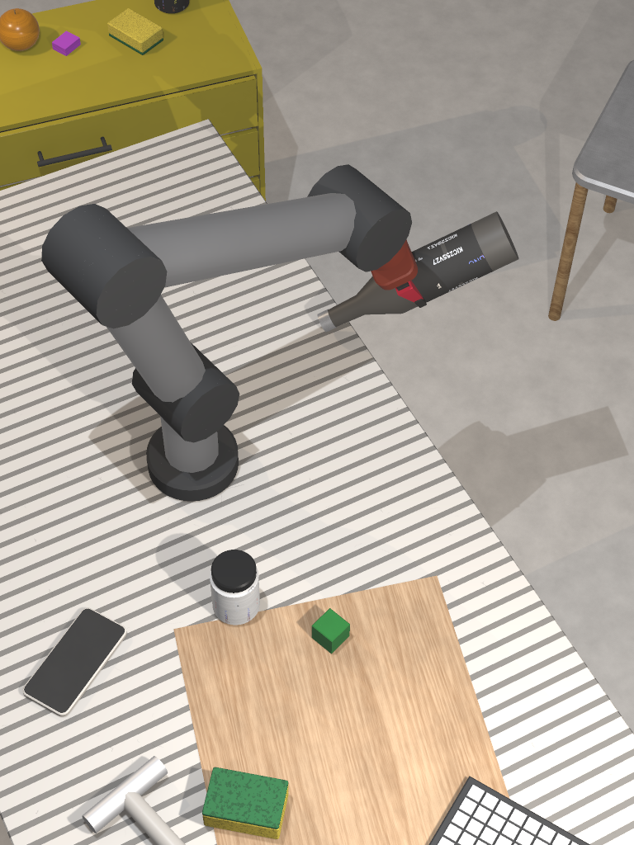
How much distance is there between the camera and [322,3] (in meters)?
4.08

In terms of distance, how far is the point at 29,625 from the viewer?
6.354ft

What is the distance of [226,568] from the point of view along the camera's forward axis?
187.6 centimetres

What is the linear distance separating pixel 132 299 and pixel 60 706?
54.7cm

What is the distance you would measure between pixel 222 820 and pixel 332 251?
708mm

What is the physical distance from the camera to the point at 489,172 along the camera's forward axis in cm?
370.8

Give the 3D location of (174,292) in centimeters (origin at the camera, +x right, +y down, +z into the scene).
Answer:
(-21.7, -19.8, 227.4)

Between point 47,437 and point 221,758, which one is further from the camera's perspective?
point 47,437

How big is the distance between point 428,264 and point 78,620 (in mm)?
702

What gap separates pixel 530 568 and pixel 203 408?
1.31m

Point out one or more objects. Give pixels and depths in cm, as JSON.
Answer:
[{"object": "hammer", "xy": [134, 804], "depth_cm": 176.8}, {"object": "block", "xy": [330, 630], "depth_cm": 189.6}]

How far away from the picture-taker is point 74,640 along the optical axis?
1915mm

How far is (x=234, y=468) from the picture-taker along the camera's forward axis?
2.06 meters

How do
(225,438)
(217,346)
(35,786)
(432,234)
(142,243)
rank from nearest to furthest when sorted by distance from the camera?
1. (142,243)
2. (35,786)
3. (225,438)
4. (217,346)
5. (432,234)

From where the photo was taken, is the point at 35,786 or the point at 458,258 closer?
the point at 35,786

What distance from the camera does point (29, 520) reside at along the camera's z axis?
6.666 ft

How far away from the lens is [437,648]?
75.67 inches

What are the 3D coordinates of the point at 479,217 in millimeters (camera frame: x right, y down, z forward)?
(393, -497, 3617)
